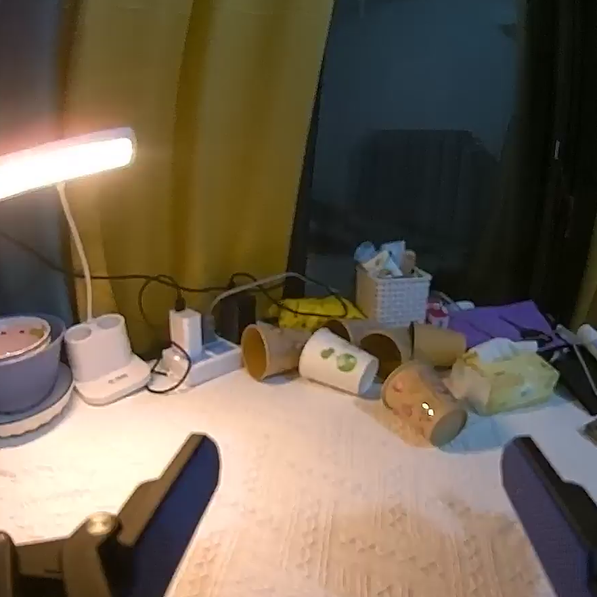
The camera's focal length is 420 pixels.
Question: What's farther from the viewpoint: the white basket or the desk lamp? Answer in a sentence.
Answer: Checking the white basket against the desk lamp, the farther from the camera turns out to be the white basket.

Question: depth from camera for the brown paper cup @ (414, 391)
Answer in a sentence.
Answer: The camera sees the brown paper cup @ (414, 391) at a depth of 43.9 cm.

Question: open gripper how much for the brown paper cup @ (414, 391)? Tell me briefly.
Answer: In reality, the brown paper cup @ (414, 391) is 5.8 cm wide.

Question: how big is the brown paper cup @ (414, 391) lengthwise
Answer in a sentence.
Answer: The overall length of the brown paper cup @ (414, 391) works out to 9.9 cm.

